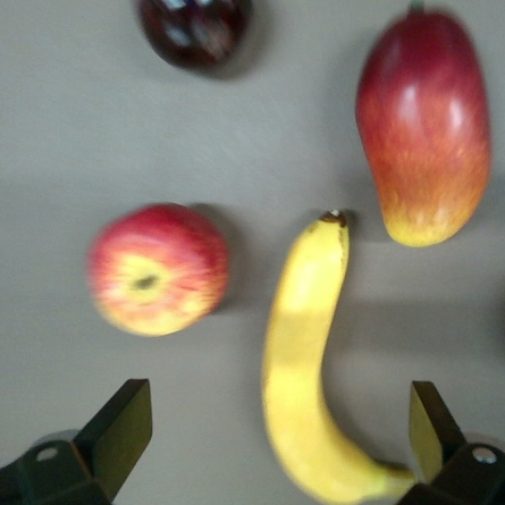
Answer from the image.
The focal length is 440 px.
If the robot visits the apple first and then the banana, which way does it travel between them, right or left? Right
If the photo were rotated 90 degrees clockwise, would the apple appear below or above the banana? Above
